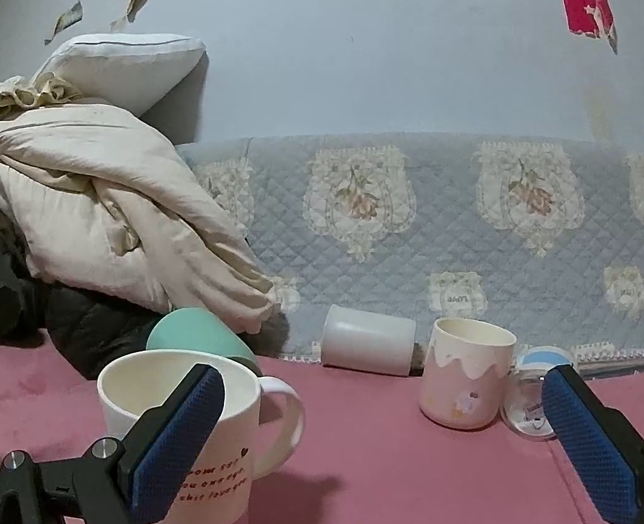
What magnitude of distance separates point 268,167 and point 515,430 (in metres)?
0.585

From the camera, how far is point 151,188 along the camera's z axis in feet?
1.454

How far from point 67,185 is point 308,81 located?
0.526 m

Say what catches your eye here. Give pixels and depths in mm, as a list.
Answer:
- white cup (369, 339): 444 mm
- white-and-pink mug (224, 501): 144 mm
- cream cup (468, 375): 305 mm

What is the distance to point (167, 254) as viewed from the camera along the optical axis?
43.8 centimetres

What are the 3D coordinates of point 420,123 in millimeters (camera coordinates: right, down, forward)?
(184, -269, 686)

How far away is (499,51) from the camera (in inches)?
24.48

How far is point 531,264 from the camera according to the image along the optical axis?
1.741 ft

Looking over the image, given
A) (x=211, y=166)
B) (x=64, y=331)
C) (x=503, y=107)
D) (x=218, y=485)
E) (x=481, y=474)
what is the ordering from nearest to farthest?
1. (x=218, y=485)
2. (x=481, y=474)
3. (x=64, y=331)
4. (x=503, y=107)
5. (x=211, y=166)

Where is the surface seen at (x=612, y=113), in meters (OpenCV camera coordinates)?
(0.575, -0.307, 0.563)

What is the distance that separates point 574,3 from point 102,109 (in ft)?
3.127

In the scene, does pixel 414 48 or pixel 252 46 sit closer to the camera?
pixel 414 48

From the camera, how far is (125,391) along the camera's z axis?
162 millimetres

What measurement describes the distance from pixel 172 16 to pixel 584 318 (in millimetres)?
1175

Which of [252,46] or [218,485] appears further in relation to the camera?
[252,46]

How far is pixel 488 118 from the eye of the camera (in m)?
0.646

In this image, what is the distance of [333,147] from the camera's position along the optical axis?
664 millimetres

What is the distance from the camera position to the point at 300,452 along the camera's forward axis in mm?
278
